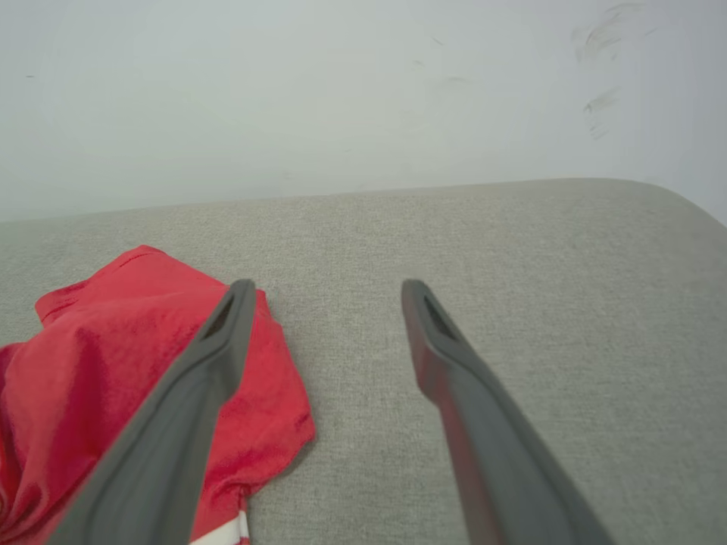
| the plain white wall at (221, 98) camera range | 54cm |
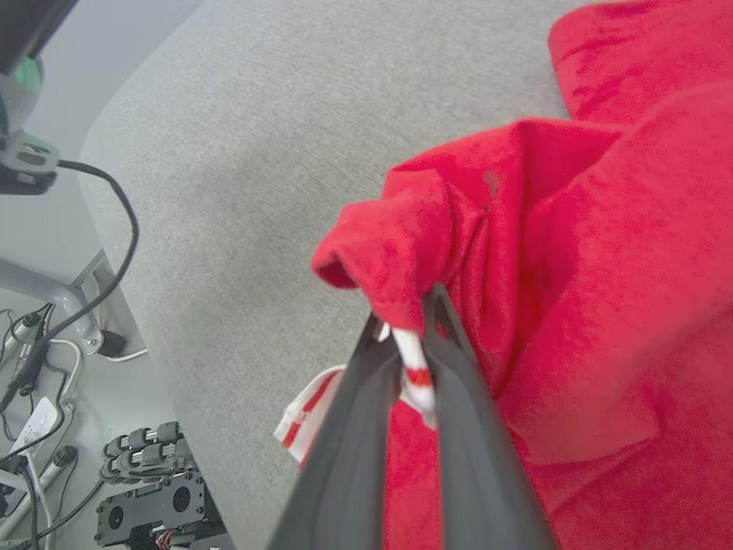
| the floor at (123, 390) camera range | 77cm |
